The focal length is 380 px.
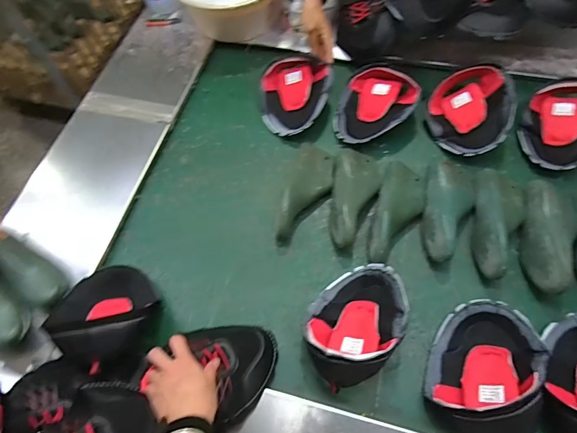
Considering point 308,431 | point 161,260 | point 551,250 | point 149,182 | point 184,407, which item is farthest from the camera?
point 149,182

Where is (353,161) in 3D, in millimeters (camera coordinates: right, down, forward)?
(131, -111, 776)

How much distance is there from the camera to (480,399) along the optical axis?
1.864 ft

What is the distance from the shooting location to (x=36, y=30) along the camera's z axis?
5.696 ft

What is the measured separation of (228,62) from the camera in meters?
0.970

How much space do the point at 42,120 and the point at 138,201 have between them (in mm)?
1482

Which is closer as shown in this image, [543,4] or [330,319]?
[330,319]

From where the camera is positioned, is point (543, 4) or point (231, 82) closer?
point (543, 4)

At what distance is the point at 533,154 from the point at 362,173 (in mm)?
355

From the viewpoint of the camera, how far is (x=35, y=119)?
1.889 m

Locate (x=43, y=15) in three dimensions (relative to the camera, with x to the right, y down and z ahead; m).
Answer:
(-1.095, -0.897, 1.708)

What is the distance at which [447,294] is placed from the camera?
694 mm

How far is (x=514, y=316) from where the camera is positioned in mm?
609

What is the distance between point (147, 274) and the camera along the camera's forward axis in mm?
731

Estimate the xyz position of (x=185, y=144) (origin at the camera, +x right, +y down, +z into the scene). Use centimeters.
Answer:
(-23.7, -16.5, 87.7)

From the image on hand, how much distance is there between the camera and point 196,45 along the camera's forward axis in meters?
1.001

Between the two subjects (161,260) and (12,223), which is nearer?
(161,260)

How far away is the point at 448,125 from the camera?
84.0 centimetres

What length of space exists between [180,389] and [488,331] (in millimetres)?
483

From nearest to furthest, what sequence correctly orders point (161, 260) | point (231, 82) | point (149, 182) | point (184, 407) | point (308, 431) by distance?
point (184, 407) → point (308, 431) → point (161, 260) → point (149, 182) → point (231, 82)

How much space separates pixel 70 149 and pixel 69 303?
16.02 inches

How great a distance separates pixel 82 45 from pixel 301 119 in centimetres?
123.5

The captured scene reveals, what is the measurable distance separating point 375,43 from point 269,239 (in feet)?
1.704
